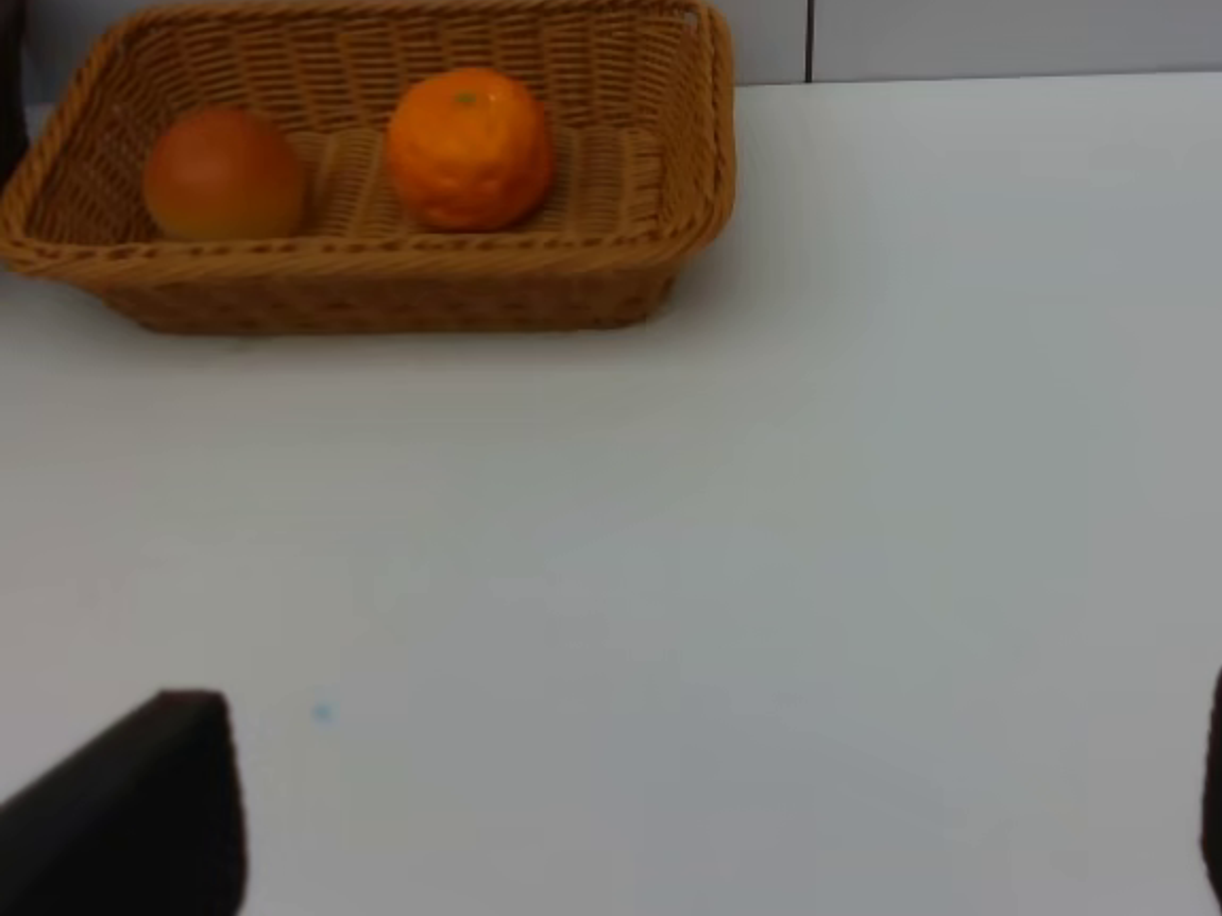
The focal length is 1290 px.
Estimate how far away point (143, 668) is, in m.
0.443
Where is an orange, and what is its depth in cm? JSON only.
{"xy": [470, 147], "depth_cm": 55.0}
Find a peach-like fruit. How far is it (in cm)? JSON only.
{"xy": [224, 177], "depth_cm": 53.9}
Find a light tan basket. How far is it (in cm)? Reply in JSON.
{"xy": [713, 111], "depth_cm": 55.5}
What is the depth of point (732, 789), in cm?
40.3
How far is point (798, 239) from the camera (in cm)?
58.8
